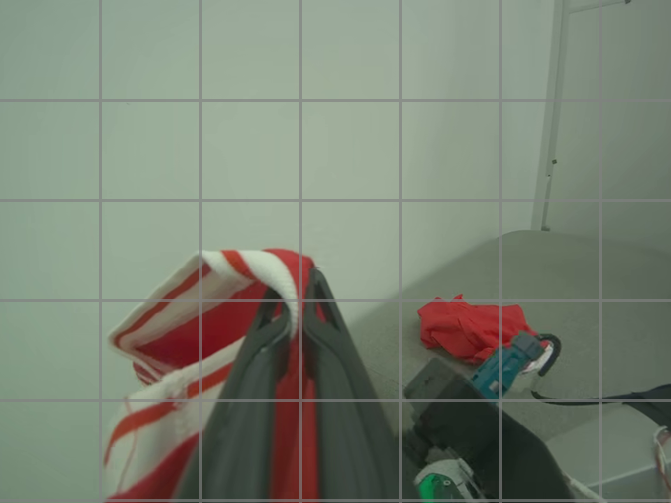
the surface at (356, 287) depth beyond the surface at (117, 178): 0.43 m.
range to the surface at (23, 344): 0.36 m.
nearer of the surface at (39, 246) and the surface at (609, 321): The surface at (39, 246).
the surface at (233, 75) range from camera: 0.50 m.
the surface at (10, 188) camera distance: 0.33 m.
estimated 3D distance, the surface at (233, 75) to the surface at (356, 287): 0.53 m.
